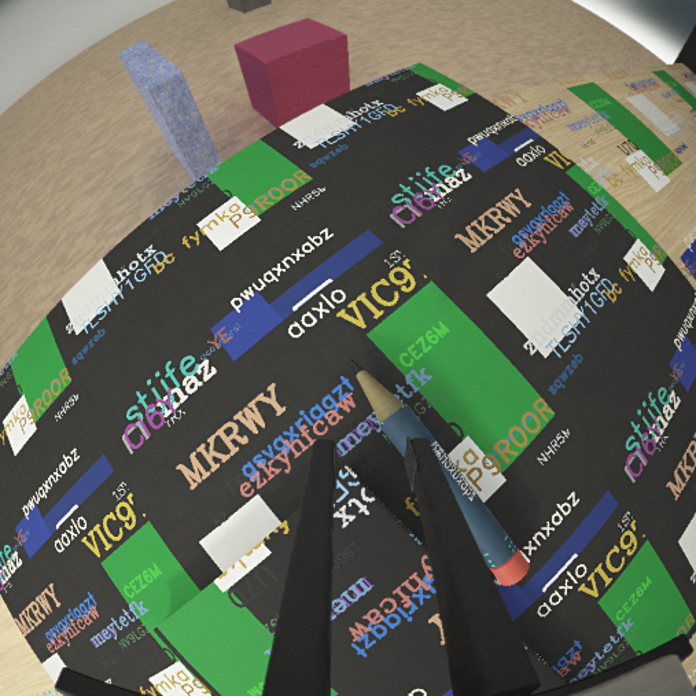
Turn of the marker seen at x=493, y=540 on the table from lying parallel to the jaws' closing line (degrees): 54 degrees
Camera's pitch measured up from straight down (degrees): 18 degrees
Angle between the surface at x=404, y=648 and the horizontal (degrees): 0 degrees
